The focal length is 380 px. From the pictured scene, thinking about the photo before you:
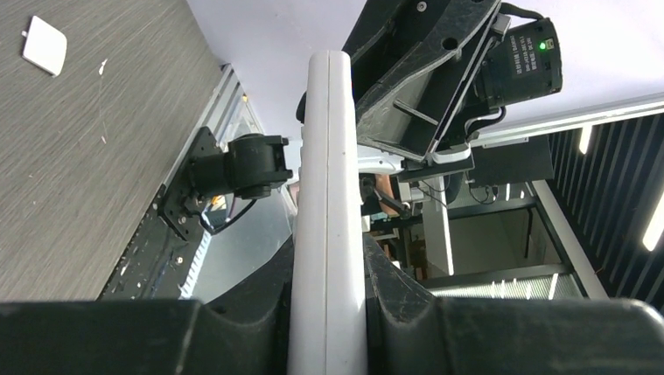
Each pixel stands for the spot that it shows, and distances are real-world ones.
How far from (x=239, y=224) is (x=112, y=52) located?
0.350 m

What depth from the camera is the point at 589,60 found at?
74.1 cm

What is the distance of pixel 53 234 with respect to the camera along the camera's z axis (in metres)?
0.349

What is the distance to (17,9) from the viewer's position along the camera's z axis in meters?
0.351

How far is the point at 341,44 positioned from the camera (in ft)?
2.419

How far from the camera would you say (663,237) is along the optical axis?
9.095 ft

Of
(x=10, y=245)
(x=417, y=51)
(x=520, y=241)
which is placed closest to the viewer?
(x=417, y=51)

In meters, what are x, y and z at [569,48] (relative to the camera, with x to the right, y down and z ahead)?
(0.466, -0.273, 0.727)

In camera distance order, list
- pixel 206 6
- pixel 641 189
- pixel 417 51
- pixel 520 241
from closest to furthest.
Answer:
1. pixel 417 51
2. pixel 206 6
3. pixel 641 189
4. pixel 520 241

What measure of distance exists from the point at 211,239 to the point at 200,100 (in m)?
0.240

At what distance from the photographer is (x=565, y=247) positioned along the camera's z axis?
4.014 meters

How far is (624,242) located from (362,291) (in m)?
4.082

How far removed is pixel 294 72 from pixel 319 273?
0.751m

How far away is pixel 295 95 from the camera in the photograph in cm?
82.3

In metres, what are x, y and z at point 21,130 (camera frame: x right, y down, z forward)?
(-0.275, -0.050, 0.335)

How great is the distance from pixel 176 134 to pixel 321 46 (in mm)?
341

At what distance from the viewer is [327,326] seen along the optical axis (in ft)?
0.252

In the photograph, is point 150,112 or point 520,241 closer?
point 150,112

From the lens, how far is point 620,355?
31mm

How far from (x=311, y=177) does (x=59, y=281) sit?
0.357 m

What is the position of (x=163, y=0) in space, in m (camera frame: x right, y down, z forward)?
(-0.263, -0.291, 0.587)

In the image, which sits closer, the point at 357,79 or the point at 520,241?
the point at 357,79

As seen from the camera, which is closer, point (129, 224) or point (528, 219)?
point (129, 224)
